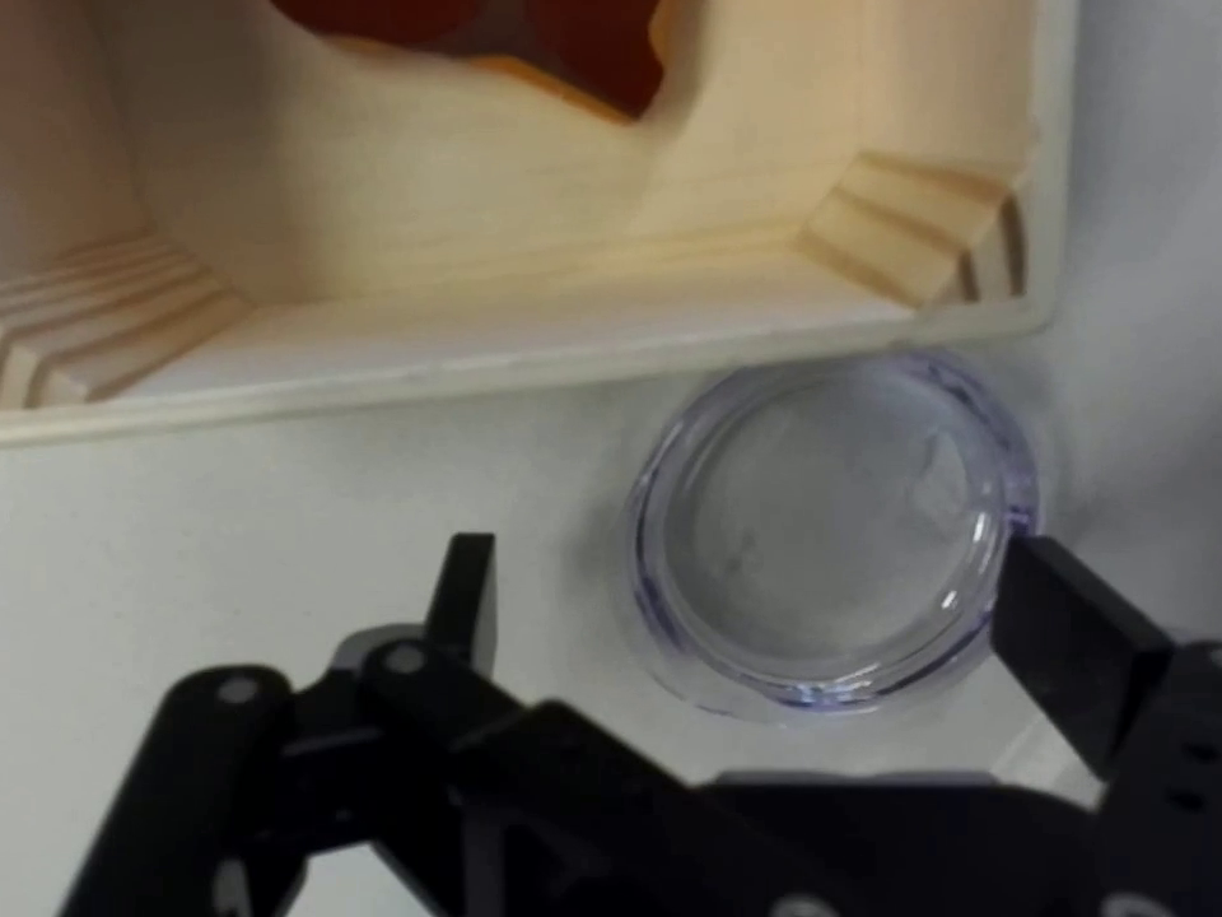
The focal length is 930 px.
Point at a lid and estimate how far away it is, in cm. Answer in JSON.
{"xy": [834, 498], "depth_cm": 18.5}
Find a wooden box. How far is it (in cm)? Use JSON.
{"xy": [229, 220], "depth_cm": 16.2}
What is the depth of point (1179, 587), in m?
0.19
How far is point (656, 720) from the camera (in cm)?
20.2
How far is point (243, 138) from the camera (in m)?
0.16
